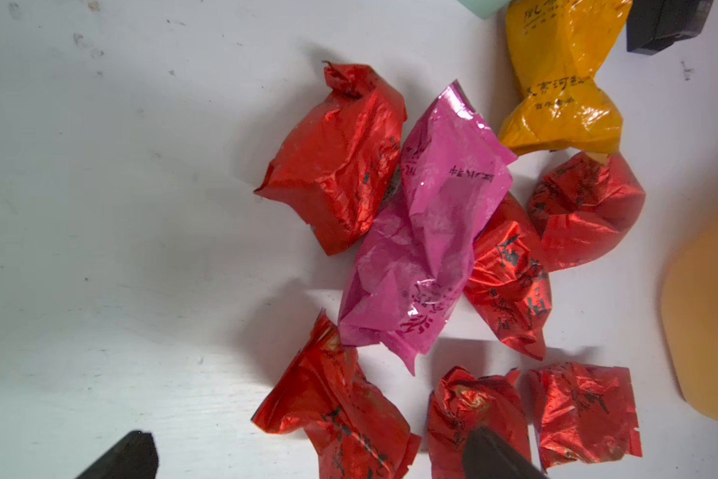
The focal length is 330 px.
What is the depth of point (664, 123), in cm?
26.5
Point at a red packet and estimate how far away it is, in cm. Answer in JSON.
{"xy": [322, 397], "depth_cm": 13.4}
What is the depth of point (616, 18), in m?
0.172
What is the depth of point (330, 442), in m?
0.154
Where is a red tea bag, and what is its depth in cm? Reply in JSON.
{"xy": [332, 167], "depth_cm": 13.8}
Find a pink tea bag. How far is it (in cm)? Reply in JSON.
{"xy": [413, 265], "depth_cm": 14.5}
